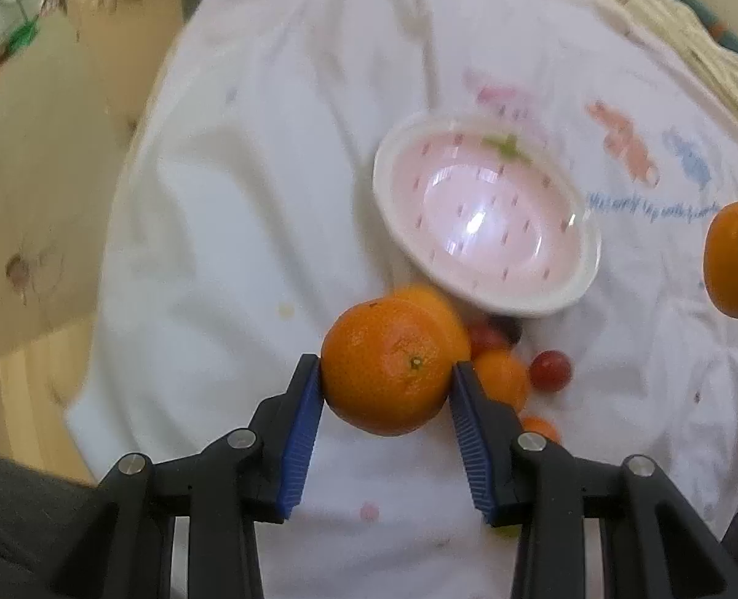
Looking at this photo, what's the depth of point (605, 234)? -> 30.0 centimetres.
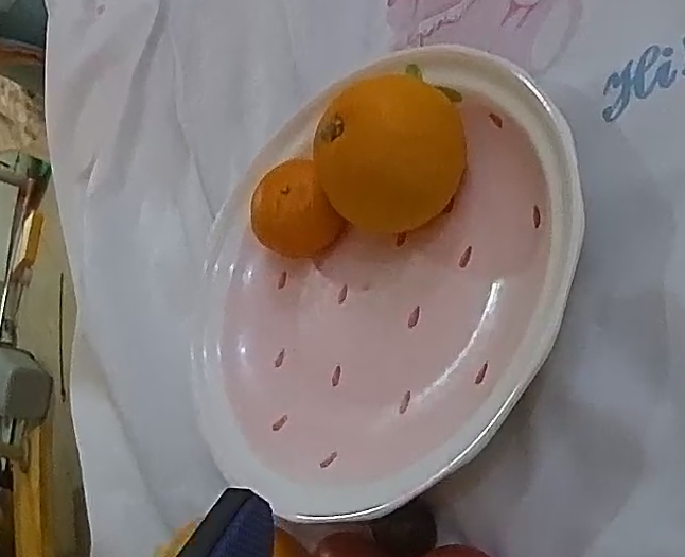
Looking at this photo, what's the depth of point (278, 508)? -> 23.0 centimetres.
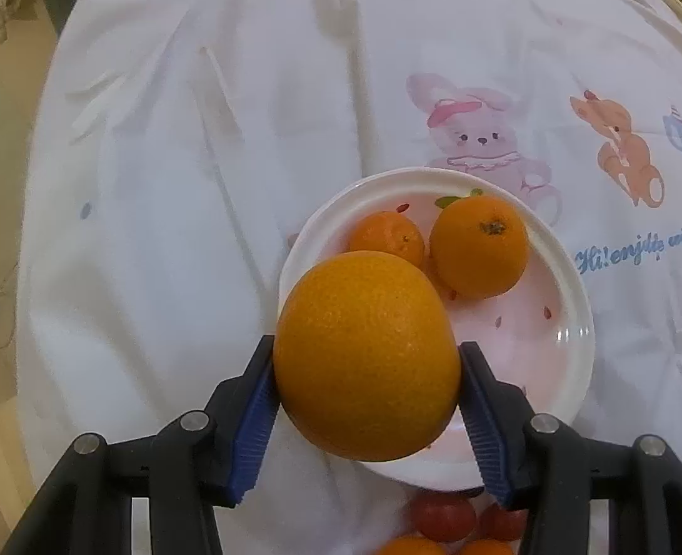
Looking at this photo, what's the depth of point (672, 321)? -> 23.9 centimetres.
